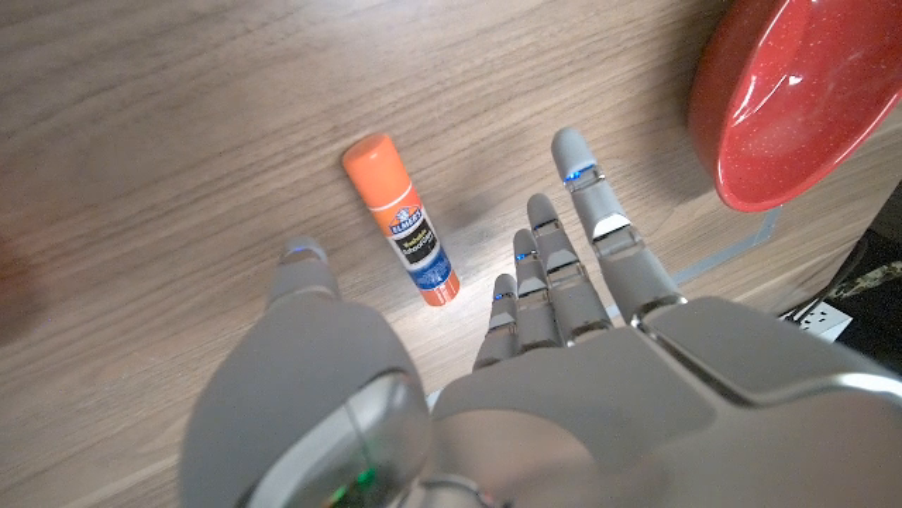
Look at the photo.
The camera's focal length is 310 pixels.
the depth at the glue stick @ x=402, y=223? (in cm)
About 16.8cm from the camera.
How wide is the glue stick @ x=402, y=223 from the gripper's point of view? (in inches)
My estimate is 1.0in.
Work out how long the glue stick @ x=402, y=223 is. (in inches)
Roughly 4.2in.
